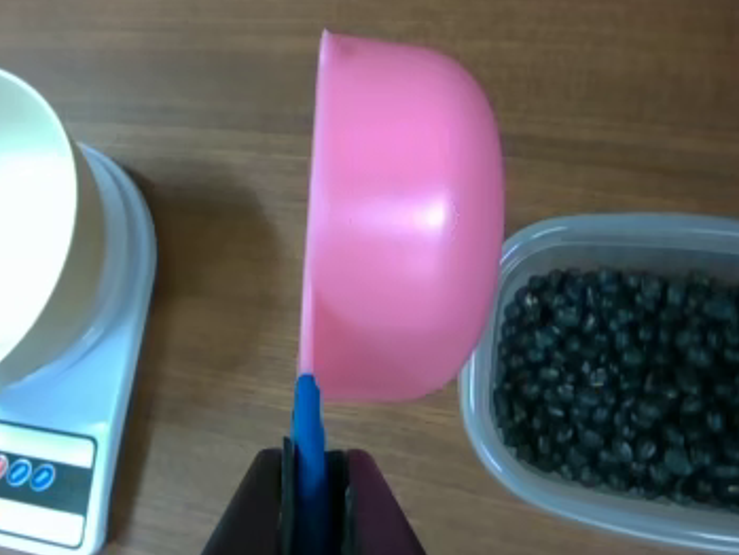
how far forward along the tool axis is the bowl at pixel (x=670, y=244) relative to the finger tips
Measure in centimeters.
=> 17.6 cm
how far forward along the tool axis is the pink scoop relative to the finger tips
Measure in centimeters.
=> 2.9 cm
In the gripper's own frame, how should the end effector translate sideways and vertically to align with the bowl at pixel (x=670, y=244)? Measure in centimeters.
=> right 14.0 cm / down 4.7 cm
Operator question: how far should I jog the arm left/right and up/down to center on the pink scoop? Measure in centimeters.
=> right 1.4 cm / up 3.6 cm
